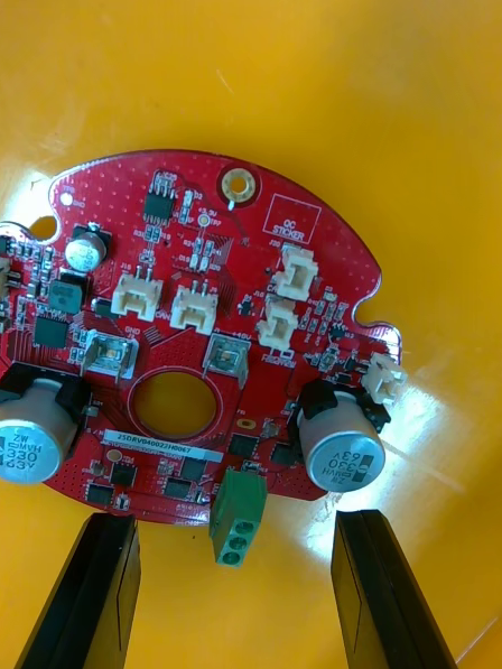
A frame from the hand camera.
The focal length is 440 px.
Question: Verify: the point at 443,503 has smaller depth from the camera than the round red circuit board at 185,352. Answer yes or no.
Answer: no

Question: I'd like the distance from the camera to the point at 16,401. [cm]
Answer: approximately 8.4 cm

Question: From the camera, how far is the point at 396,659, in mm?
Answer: approximately 69 mm

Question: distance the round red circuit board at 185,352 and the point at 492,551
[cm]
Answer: approximately 11.4 cm

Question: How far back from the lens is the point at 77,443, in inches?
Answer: approximately 3.9 in

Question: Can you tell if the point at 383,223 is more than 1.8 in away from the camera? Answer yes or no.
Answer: yes

